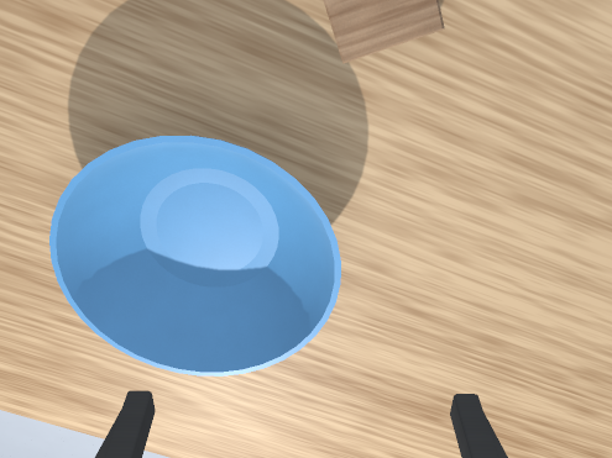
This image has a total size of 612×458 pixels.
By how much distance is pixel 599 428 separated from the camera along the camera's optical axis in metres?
0.367

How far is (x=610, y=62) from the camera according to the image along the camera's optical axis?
247mm

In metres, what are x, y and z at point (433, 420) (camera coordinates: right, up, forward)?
(0.083, -0.125, 0.367)

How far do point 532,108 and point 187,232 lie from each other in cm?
17.8

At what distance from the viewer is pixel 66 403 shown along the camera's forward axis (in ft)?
1.211

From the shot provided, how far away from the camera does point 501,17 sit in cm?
23.9

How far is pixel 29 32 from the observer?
247 millimetres

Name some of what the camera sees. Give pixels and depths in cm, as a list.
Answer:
- bowl (195, 256): 30.1 cm

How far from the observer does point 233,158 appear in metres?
0.258

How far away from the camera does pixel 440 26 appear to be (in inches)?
8.75

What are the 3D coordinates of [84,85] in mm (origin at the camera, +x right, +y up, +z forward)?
(-102, 66, 259)

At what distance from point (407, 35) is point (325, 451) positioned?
28.2 centimetres

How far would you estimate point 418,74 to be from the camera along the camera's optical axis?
0.828ft
